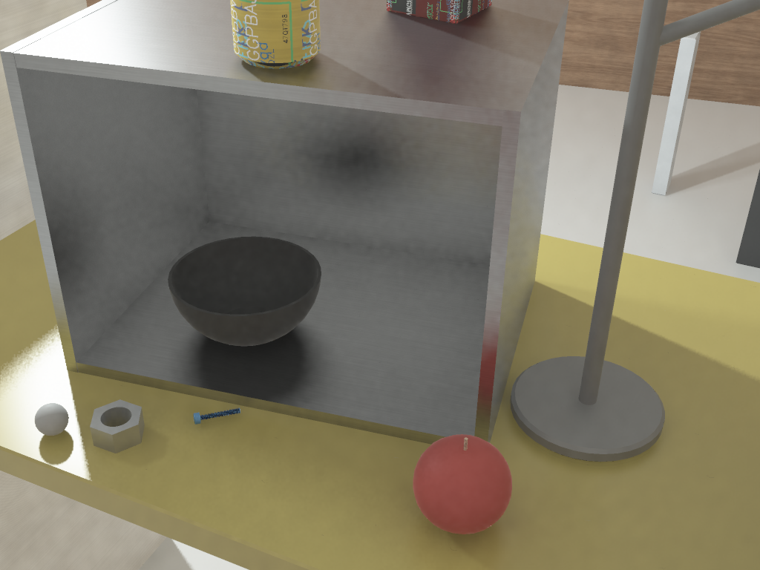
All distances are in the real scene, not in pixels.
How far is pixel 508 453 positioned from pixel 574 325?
0.672ft

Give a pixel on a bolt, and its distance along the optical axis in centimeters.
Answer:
(214, 415), 78.2 centimeters

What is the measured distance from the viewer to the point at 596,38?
3688 mm

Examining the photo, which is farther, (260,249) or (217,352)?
(260,249)

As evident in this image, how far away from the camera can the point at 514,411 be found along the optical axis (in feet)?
2.575

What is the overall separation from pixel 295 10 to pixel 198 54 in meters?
0.092

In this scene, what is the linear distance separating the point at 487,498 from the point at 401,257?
1.311 feet

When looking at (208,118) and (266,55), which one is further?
(208,118)

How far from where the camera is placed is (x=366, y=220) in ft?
3.287

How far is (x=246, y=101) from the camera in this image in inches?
38.09

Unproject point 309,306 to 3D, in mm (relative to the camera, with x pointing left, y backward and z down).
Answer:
(64, -837, 19)

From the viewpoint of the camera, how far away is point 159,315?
0.899 m

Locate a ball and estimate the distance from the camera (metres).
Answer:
(51,418), 0.751 metres

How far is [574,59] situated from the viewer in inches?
147.79

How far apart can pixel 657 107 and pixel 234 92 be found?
3249 mm

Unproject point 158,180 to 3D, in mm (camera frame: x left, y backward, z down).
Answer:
(223, -928, -105)

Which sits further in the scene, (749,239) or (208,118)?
(749,239)

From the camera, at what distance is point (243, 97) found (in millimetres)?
966

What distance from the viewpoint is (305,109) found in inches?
37.53
